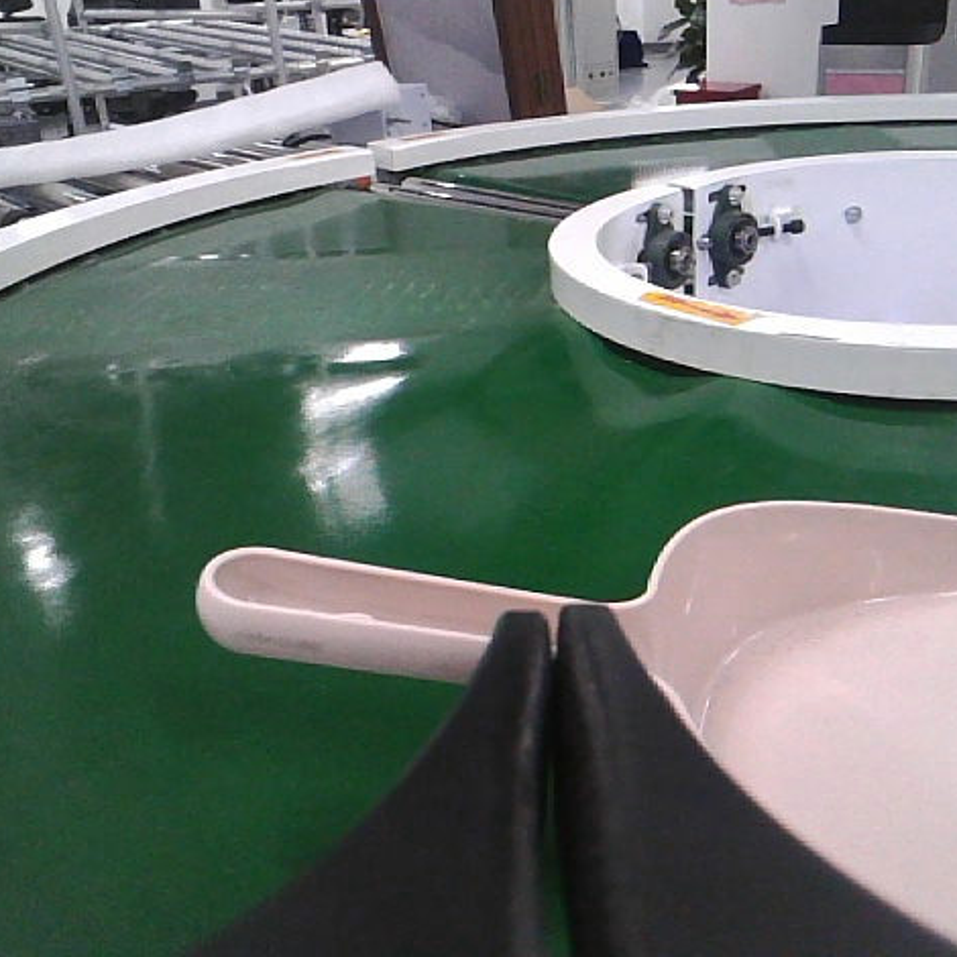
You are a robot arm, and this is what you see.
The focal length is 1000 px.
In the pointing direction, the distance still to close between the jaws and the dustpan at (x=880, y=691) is 0.186 metres.
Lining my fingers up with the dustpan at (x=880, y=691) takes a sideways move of 0.117 metres to the right.
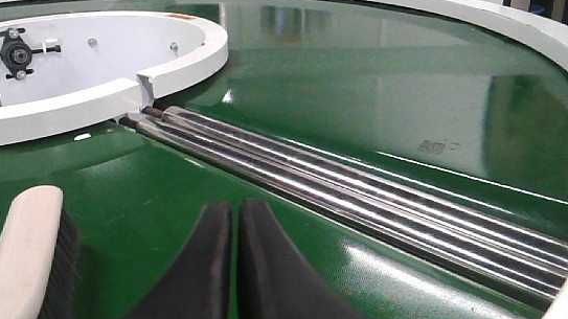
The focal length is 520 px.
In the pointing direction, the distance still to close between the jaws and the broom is 0.136 metres.
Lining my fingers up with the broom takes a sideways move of 0.120 metres to the left.
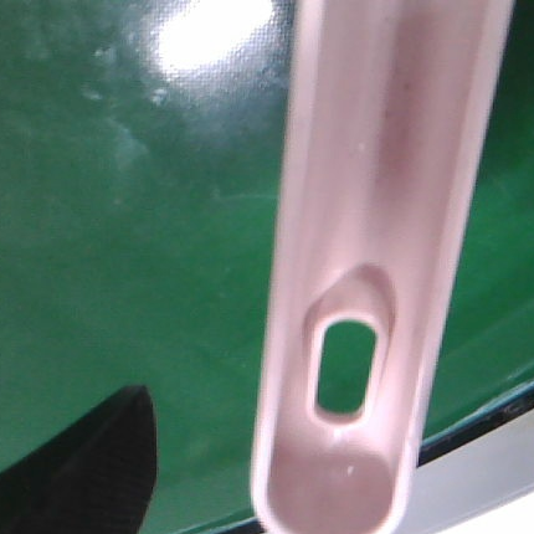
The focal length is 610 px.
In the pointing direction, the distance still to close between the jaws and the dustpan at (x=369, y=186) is 0.032 metres.
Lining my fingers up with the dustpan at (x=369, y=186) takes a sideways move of 0.004 metres to the right.
